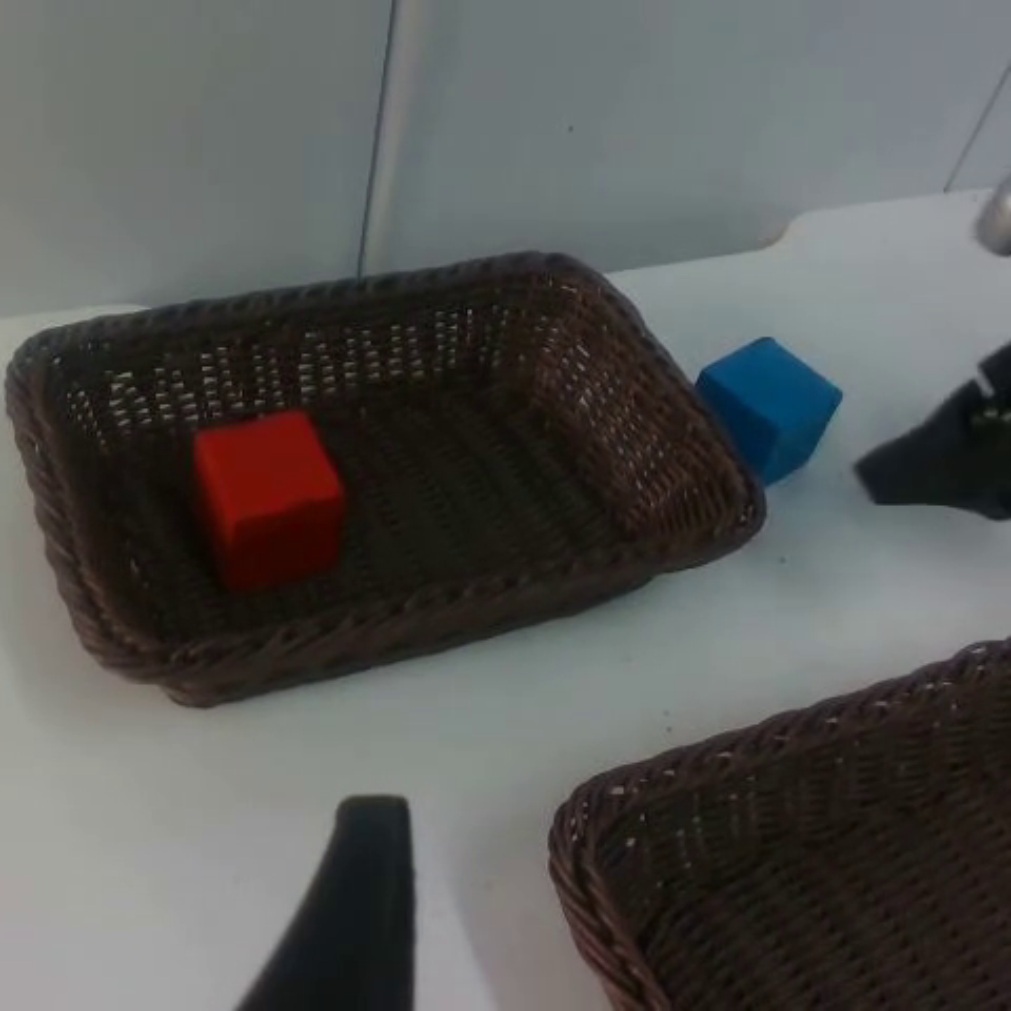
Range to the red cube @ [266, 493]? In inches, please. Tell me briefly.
The red cube @ [266, 493] appears at a camera distance of 20.4 inches.

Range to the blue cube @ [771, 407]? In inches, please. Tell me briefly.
The blue cube @ [771, 407] appears at a camera distance of 24.0 inches.

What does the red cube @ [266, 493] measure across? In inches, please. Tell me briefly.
The width of the red cube @ [266, 493] is 2.2 inches.

